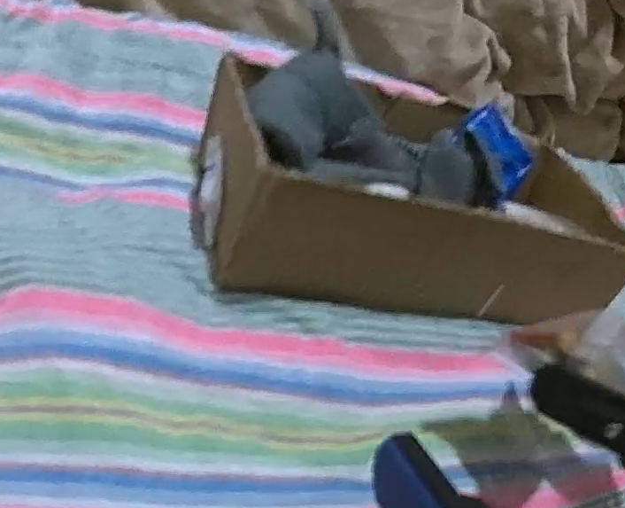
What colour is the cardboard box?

Brown

Can you estimate how far the spot @ (x=605, y=342) is from the box @ (x=401, y=245) (centimeters)?

9.6

how far away is the box @ (x=401, y=245) from the camera in this shot
[centimeters]

23.3

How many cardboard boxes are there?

One

Out of the spot @ (x=605, y=342) and point (x=278, y=26), which one is the farther away?

point (x=278, y=26)

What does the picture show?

A gray cat-like animal or toy with its head down by a shiny blue packet in an open cardboard box, on a striped cloth with gripper parts at the lower right.

